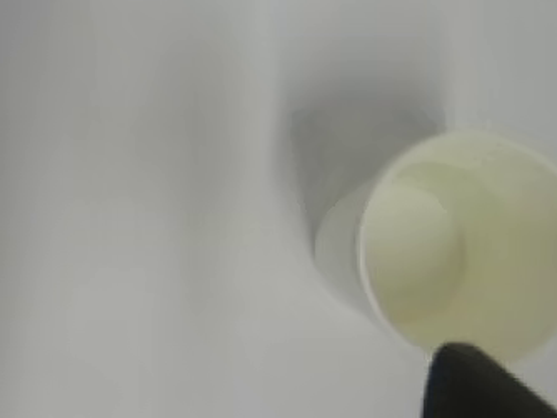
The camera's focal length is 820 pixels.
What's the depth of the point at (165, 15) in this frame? approximately 0.331 m
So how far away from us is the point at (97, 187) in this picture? approximately 0.317 m
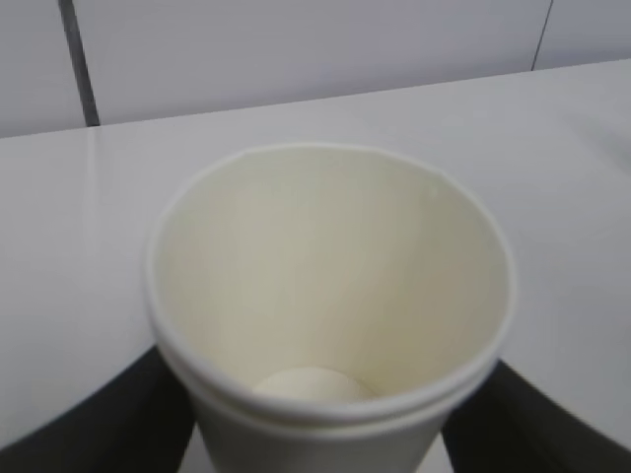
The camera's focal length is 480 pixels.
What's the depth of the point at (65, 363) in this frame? approximately 0.164 m
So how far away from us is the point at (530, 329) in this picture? approximately 0.185 m
